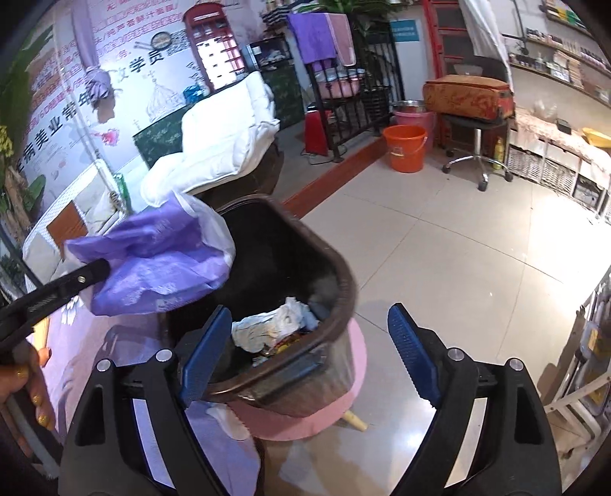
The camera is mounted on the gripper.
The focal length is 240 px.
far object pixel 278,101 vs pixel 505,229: Pixel 278,101
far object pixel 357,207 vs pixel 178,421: Pixel 357,207
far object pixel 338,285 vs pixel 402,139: Pixel 402,139
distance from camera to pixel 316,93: 111.6cm
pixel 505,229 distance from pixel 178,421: 129.5cm
